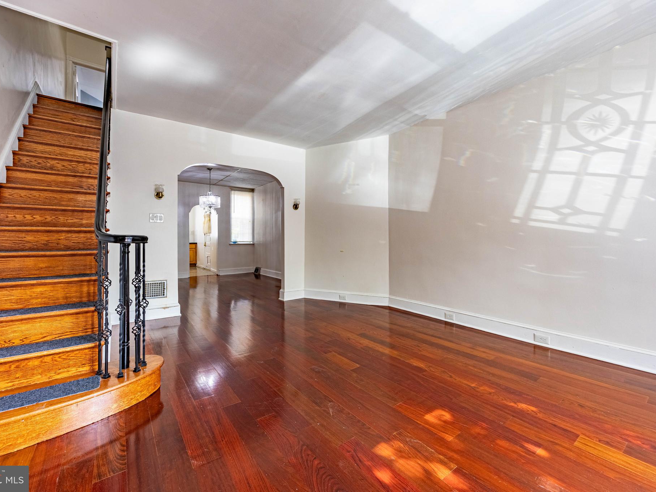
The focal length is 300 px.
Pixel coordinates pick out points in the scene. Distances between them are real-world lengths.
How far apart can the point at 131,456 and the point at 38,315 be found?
1.15 m

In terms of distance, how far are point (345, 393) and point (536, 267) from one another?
2428 millimetres

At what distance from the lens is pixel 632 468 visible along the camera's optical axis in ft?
4.94

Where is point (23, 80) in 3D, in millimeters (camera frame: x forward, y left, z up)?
(3199, 3411, 1853)

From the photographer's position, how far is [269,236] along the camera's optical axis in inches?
320

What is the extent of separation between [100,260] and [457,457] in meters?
2.36

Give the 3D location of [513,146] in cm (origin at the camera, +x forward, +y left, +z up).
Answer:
(332, -201, 108)

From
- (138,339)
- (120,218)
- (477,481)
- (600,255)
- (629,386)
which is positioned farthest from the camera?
(120,218)

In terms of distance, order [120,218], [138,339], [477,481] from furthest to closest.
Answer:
[120,218] > [138,339] > [477,481]

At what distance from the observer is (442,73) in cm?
291

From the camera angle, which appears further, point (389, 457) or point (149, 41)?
point (149, 41)

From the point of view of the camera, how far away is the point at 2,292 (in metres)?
1.96

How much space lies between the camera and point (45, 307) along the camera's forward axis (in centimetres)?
200

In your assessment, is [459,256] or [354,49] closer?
[354,49]

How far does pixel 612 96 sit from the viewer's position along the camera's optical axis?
8.91 feet

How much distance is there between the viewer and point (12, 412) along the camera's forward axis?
1453mm

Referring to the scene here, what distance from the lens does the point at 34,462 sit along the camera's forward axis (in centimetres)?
137

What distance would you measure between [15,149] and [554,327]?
5.67m

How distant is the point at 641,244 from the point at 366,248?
9.95 feet

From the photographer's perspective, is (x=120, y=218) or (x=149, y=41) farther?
(x=120, y=218)

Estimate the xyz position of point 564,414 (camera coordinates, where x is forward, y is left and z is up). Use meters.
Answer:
(1.94, -1.49, -1.07)

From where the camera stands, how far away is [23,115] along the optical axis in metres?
3.13

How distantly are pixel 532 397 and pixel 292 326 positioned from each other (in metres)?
2.41
